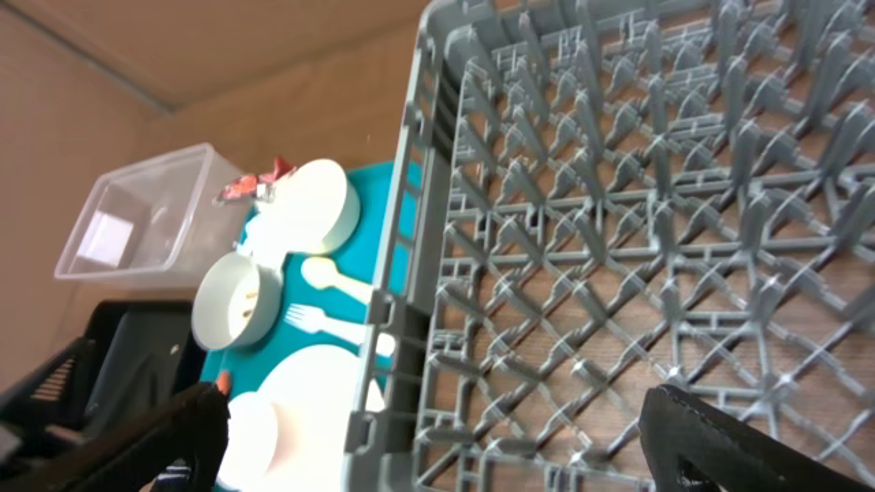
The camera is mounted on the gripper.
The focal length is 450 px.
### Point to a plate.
x=308, y=405

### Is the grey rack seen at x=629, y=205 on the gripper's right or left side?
Right.

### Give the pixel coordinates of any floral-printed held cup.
Not found.

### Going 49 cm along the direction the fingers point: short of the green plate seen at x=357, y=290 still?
Green plate not visible.

